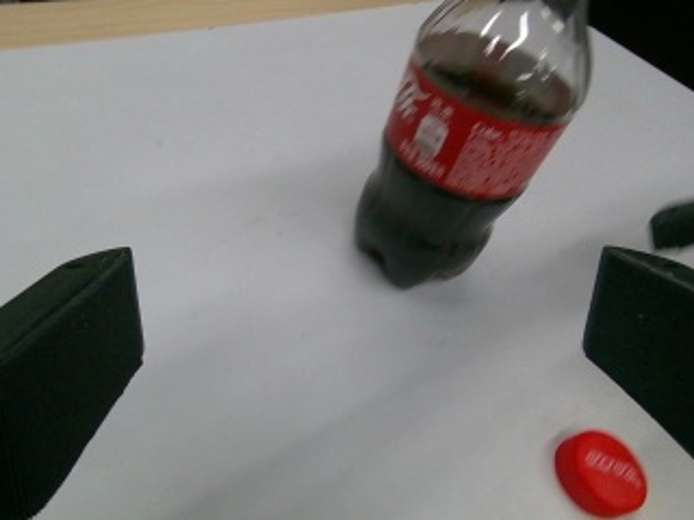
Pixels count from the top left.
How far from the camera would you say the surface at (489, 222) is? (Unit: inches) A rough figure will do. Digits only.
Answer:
8
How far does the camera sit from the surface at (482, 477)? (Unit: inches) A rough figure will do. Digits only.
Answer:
7
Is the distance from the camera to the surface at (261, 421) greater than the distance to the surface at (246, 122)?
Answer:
no
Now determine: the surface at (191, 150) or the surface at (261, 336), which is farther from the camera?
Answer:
surface at (191, 150)
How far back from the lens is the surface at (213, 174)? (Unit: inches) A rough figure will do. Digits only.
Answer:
9
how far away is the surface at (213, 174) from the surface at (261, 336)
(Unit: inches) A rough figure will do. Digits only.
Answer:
4
